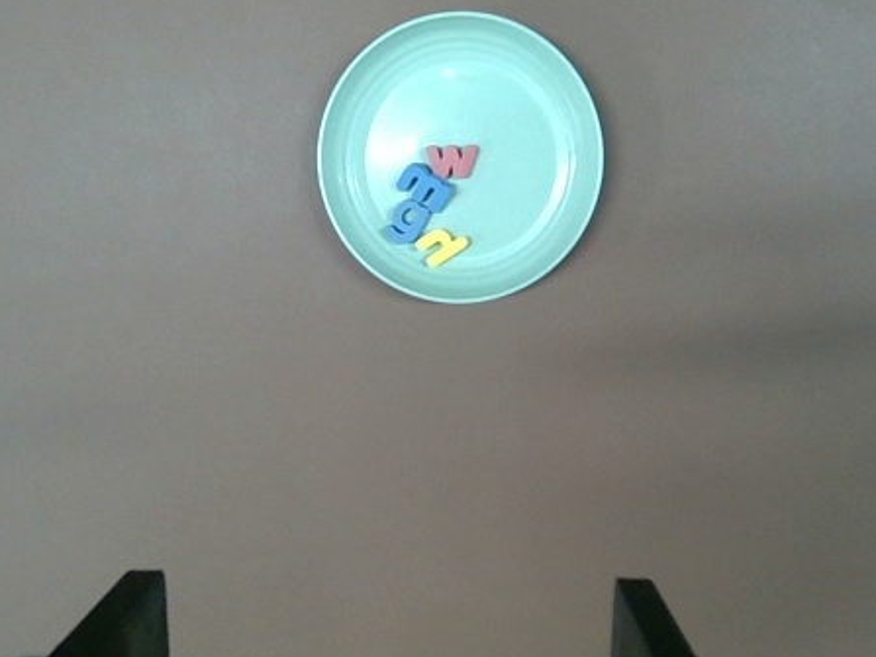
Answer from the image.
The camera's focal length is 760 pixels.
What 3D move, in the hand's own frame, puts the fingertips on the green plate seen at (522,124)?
69 millimeters to the right, 173 millimeters up and 392 millimeters forward to get there.
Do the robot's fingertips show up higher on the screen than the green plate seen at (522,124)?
No.
